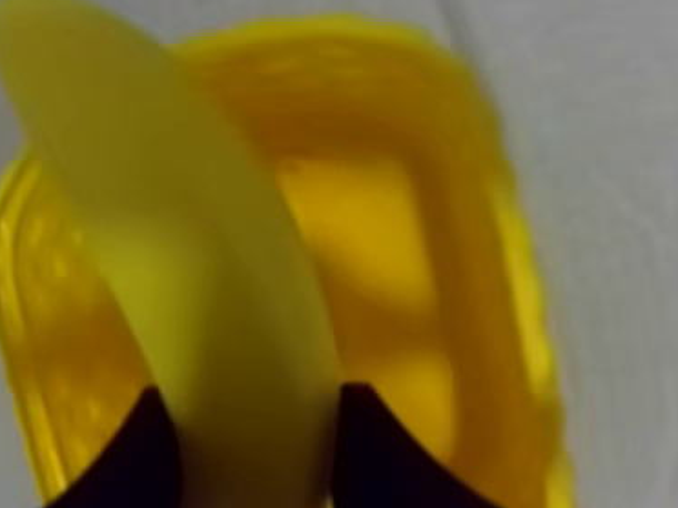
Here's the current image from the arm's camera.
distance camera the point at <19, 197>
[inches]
About 9.8 inches.
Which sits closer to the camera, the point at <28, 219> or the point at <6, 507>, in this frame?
The point at <28, 219>.
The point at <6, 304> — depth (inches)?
About 9.9 inches.
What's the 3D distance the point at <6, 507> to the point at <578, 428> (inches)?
About 13.0 inches.
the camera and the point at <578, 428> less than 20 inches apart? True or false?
True.
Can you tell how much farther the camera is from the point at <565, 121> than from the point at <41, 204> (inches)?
About 1.6 inches.
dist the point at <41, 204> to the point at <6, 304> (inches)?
About 1.7 inches.
